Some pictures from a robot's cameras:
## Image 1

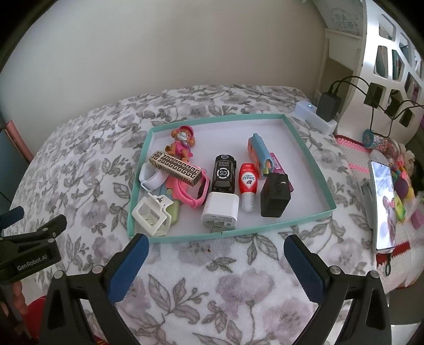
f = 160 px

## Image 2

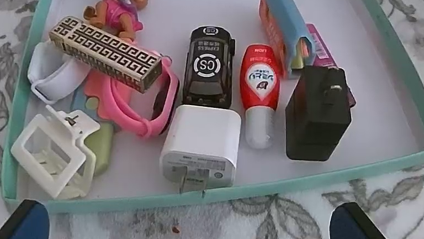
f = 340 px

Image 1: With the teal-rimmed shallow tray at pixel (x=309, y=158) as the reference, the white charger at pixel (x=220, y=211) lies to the left in the picture.
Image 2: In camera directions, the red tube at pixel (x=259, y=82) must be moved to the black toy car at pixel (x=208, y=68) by 3.4 centimeters to the left, 0.9 centimeters up and 0.1 centimeters back.
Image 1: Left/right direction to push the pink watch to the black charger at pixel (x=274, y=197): right.
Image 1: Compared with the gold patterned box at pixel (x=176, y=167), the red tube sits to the right in the photo.
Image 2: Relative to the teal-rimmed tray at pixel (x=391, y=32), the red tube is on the left in the image.
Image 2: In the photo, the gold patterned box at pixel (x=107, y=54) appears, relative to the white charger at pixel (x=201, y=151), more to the left.
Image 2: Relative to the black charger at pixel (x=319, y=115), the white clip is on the left in the image.
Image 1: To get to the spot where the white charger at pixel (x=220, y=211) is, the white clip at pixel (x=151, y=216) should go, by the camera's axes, 9.3 centimeters to the right, 1.2 centimeters up and 2.2 centimeters back.
